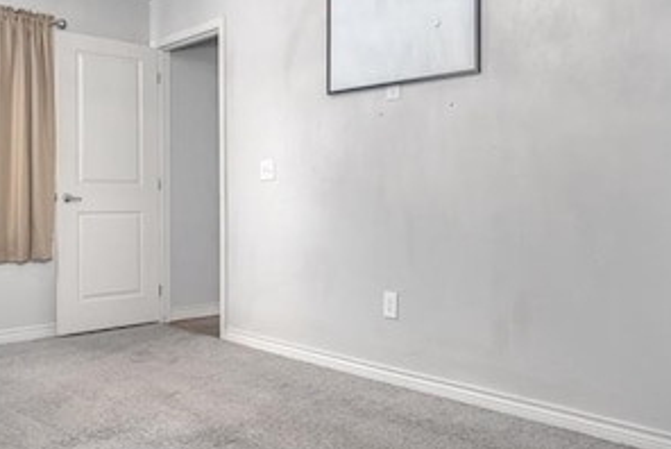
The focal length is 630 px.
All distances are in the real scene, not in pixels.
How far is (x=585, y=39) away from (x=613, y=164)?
0.51 m

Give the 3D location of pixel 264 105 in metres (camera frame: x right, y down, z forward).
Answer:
(-0.46, -0.75, 3.93)

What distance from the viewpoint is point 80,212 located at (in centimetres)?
427

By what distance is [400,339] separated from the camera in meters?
3.25

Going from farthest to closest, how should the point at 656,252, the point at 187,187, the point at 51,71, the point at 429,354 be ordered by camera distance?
1. the point at 187,187
2. the point at 51,71
3. the point at 429,354
4. the point at 656,252

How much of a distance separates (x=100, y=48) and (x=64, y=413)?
8.85ft

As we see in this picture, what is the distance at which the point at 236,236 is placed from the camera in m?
4.16

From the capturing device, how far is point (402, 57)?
10.4 ft

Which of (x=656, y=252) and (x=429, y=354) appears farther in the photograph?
(x=429, y=354)

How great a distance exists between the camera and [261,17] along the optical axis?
154 inches

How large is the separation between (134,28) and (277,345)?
8.72 ft

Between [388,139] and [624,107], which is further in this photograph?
[388,139]

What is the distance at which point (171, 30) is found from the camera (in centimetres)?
461

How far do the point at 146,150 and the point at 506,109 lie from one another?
2.81 metres

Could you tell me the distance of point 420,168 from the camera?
3142 mm

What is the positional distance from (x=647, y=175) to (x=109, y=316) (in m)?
3.49

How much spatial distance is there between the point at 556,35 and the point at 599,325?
3.85 feet

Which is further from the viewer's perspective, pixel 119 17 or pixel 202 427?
pixel 119 17

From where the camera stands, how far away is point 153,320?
4.68m

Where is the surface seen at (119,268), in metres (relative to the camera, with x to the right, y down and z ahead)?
(-1.58, 0.32, 4.47)

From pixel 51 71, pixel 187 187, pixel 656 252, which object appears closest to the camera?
pixel 656 252

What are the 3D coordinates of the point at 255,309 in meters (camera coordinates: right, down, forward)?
(-0.53, 0.54, 4.03)

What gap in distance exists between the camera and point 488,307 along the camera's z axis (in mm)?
2906
